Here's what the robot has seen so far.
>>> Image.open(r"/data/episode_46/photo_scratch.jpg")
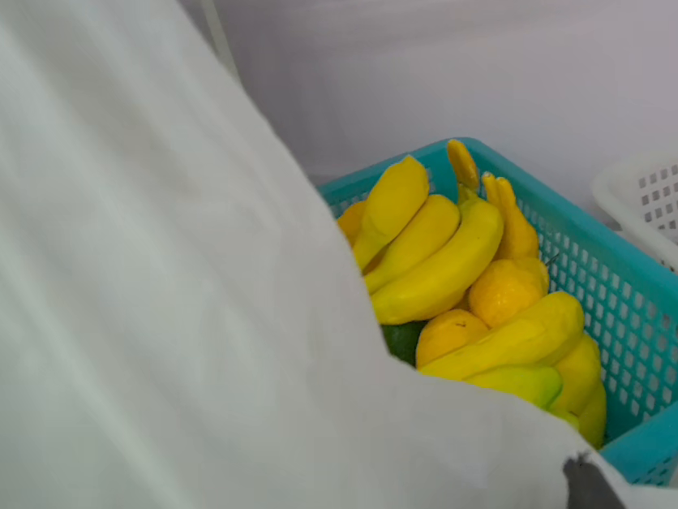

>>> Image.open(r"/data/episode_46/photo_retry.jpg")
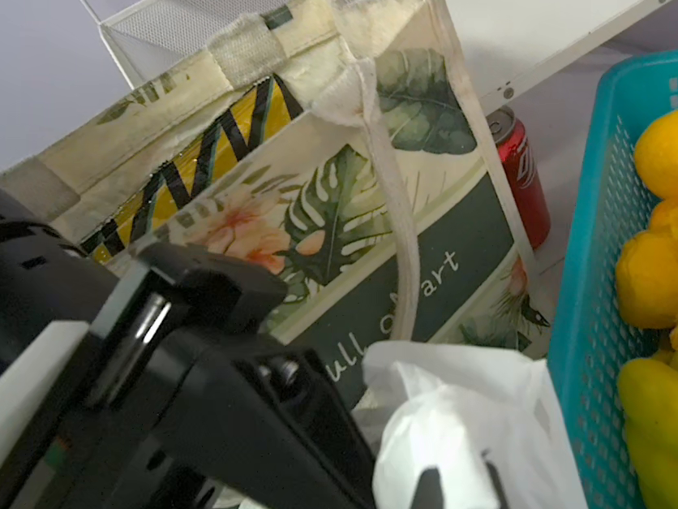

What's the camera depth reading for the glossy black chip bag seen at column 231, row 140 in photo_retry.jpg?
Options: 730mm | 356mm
356mm
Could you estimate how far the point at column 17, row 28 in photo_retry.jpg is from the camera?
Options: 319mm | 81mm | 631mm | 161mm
631mm
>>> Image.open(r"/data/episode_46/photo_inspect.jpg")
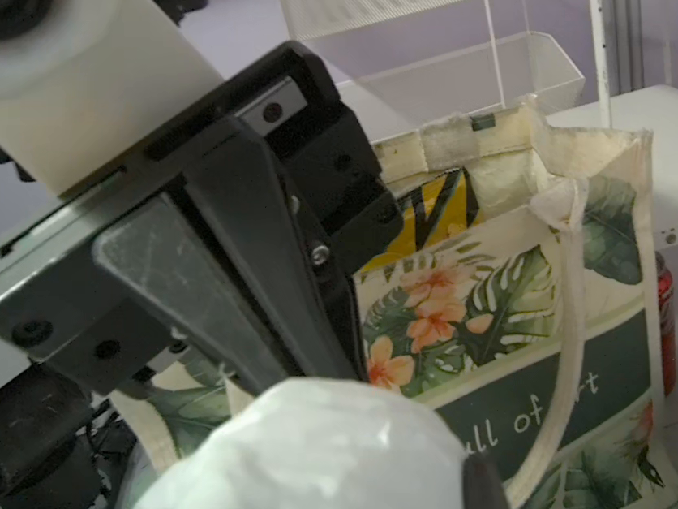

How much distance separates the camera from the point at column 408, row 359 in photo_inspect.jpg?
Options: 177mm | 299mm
299mm
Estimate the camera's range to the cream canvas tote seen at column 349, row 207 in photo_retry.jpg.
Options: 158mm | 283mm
283mm
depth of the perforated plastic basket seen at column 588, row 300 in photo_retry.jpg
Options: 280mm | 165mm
280mm
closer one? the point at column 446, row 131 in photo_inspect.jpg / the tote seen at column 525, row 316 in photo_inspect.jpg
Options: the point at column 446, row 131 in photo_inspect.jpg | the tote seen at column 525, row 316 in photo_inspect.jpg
the tote seen at column 525, row 316 in photo_inspect.jpg
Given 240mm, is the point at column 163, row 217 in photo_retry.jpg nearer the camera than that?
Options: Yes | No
No
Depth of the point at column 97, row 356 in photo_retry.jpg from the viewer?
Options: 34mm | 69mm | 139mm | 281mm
139mm
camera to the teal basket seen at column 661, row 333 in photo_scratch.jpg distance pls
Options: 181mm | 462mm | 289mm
289mm
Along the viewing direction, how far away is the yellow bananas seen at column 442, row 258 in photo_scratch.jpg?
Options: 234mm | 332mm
332mm
